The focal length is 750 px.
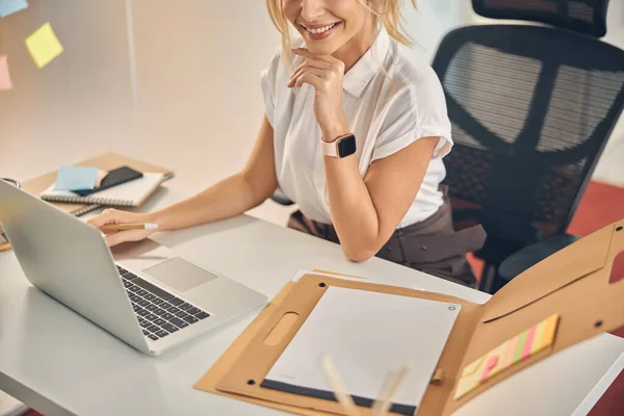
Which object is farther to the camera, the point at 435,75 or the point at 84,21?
the point at 84,21

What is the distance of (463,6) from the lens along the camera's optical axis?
2758mm

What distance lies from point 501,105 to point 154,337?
0.98 m

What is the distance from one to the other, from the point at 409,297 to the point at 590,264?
1.01ft

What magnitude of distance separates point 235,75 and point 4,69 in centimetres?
78

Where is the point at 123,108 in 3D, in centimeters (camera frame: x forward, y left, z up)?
(267, 67, 35)

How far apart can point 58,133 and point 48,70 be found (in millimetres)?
214

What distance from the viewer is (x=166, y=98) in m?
2.76

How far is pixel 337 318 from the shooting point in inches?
43.8

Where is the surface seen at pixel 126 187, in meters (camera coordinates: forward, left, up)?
(1.59, 0.39, 0.04)

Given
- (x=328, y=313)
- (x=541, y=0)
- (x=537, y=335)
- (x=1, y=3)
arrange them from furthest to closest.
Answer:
(x=1, y=3), (x=541, y=0), (x=328, y=313), (x=537, y=335)

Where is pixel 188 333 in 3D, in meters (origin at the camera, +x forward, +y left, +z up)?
(1.09, 0.18, -0.18)

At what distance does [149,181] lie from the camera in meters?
1.62

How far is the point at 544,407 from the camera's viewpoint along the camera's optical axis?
0.97 meters

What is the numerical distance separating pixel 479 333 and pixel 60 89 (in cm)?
191

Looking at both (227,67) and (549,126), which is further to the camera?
(227,67)

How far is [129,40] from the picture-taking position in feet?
8.53

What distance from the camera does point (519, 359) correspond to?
3.11 ft

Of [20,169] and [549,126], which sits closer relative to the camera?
[549,126]

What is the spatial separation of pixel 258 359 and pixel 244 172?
0.67 metres

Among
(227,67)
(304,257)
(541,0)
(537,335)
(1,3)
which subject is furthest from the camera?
(227,67)

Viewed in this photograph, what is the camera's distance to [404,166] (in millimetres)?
1374

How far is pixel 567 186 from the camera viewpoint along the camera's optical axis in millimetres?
1597
